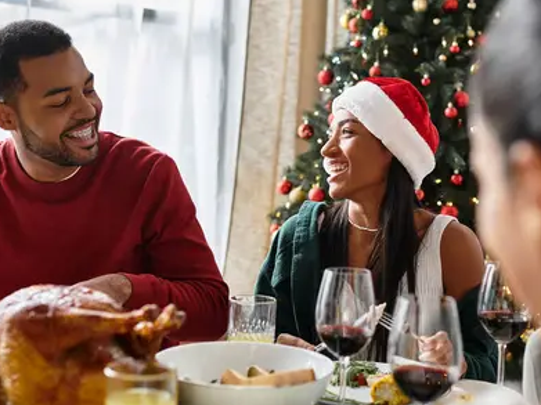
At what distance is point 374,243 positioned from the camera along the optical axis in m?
2.19

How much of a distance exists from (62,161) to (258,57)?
2.22 meters

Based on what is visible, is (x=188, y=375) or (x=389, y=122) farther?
(x=389, y=122)

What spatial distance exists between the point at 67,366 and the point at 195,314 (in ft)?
2.61

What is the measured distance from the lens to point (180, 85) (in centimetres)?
395

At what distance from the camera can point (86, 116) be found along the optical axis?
81.4 inches

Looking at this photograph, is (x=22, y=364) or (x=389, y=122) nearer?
(x=22, y=364)

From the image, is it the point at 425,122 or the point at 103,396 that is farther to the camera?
the point at 425,122

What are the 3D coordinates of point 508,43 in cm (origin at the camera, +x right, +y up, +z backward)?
(16, 11, -58)

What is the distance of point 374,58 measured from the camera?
3.46m

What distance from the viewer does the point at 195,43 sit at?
4021mm

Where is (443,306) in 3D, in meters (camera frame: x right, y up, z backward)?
(0.23, -0.14, -1.14)

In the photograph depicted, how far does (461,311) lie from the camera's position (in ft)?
6.19

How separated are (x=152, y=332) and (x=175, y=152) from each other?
114 inches

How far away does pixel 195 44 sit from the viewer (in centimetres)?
402

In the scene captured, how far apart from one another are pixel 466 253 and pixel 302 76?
2.29 m

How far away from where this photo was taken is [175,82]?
3934 mm

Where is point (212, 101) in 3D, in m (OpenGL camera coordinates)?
(-0.27, 0.47, -4.05)

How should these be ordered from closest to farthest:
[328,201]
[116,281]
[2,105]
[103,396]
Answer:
[103,396], [116,281], [2,105], [328,201]

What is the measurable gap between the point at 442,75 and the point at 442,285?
4.72ft

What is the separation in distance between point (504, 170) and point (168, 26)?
3.44 m

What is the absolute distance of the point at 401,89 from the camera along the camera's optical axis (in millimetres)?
2404

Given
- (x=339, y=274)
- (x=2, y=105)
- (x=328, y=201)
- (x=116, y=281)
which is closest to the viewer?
(x=339, y=274)
